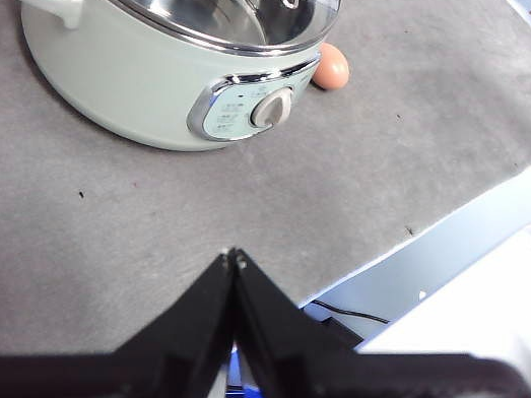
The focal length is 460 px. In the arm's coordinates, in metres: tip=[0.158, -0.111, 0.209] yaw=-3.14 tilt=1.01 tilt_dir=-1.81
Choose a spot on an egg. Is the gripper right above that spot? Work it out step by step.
Egg: at (332, 66)
Going straight down, the gripper lands at: (115, 393)
Gap right in the picture: about 0.189 m
Gap up in the picture: about 0.342 m
Picture right, in the arm's axes = (cos(yaw), sin(yaw)) = (cos(-3.14), sin(-3.14)) = (-1.000, -0.002)
Picture up, in the arm's axes = (-sin(yaw), cos(yaw)) = (0.002, -1.000)
Move = gap right * picture right + gap up * picture up = 0.189 * (-1.000, -0.002) + 0.342 * (0.002, -1.000) = (-0.188, -0.342) m
Goal = tip + move = (0.158, -0.111) + (-0.188, -0.342) = (-0.030, -0.453) m
Distance to move = sqrt((-0.188)^2 + (-0.342)^2) = 0.390 m
Lined up (within 0.02 m)? 0.390 >= 0.02, so no
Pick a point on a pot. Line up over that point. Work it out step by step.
Pot: at (135, 61)
Going straight down, the gripper lands at: (115, 393)
Gap right in the picture: about -0.030 m (measured in the arm's xy plane; from this camera angle, the point appears right of the landing spot)
Gap up in the picture: about 0.179 m
Picture right, in the arm's axes = (cos(yaw), sin(yaw)) = (cos(-3.14), sin(-3.14)) = (-1.000, -0.002)
Picture up, in the arm's axes = (-sin(yaw), cos(yaw)) = (0.002, -1.000)
Move = gap right * picture right + gap up * picture up = -0.030 * (-1.000, -0.002) + 0.179 * (0.002, -1.000) = (0.030, -0.179) m
Goal = tip + move = (0.158, -0.111) + (0.030, -0.179) = (0.188, -0.290) m
Distance to move = sqrt(0.030^2 + (-0.179)^2) = 0.181 m
Lined up to begin with (within 0.02 m)? 0.181 >= 0.02, so no
